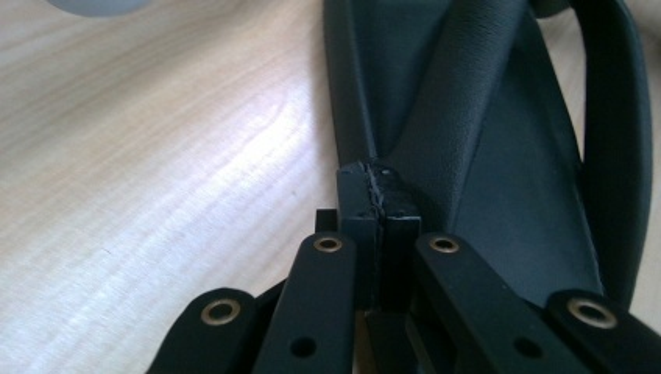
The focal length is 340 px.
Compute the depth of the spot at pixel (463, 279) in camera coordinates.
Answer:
~6.4 centimeters
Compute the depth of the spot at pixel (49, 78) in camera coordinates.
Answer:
~12.4 centimeters
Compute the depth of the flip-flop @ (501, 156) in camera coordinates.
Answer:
~15.9 centimeters
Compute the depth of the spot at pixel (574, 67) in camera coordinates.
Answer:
~20.5 centimeters
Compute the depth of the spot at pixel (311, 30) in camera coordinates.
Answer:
~16.3 centimeters
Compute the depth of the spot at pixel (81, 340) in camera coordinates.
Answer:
~10.1 centimeters
